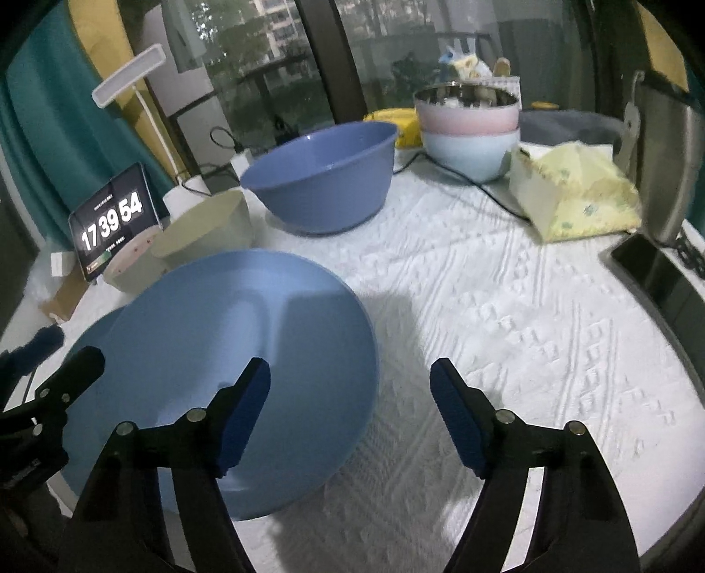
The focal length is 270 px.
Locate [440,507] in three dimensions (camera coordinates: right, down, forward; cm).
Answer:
(4.2, 10.0, 8.9)

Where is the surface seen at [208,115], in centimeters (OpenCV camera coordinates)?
(-101.5, -125.1, 147.8)

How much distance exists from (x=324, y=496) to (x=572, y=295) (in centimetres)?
19.7

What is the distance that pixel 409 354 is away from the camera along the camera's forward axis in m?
0.154

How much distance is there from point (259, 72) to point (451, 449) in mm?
2059

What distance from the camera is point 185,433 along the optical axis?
0.197 feet

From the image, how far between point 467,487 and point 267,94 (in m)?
2.067

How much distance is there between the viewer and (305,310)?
0.189 metres

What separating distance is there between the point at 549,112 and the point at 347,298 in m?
0.411

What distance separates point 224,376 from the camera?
0.170 meters

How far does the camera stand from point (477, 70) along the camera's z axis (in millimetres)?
266

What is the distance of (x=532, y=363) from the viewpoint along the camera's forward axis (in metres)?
0.123

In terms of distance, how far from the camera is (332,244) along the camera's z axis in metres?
0.259

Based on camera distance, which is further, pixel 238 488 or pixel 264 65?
pixel 264 65

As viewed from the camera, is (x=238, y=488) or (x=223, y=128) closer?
(x=238, y=488)

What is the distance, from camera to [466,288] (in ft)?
0.573

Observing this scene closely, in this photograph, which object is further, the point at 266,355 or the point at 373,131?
the point at 373,131
